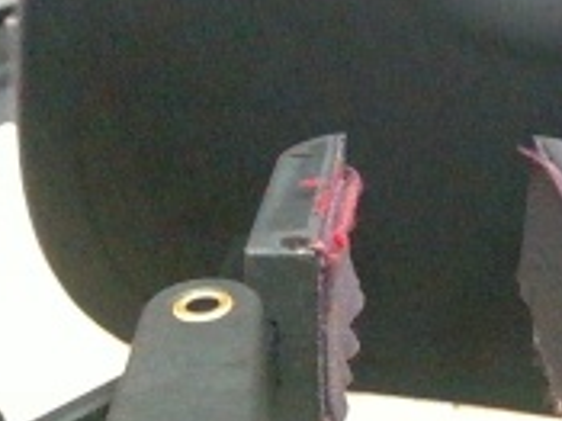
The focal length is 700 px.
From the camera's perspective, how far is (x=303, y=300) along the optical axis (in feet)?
0.250

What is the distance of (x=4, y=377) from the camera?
360 millimetres

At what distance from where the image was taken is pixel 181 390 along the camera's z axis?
0.062m

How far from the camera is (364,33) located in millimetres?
157

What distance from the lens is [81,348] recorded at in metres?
0.369

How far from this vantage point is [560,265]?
0.089 meters

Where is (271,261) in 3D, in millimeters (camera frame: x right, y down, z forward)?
(-1, 5, 76)

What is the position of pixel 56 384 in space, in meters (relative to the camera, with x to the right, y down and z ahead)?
(-0.105, 0.082, 0.353)

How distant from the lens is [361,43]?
0.157 meters

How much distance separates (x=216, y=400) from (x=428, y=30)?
11.7 centimetres

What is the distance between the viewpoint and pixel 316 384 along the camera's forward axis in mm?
79

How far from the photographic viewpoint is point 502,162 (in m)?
0.159

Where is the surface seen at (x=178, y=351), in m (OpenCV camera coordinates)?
(-0.009, 0.013, 0.067)
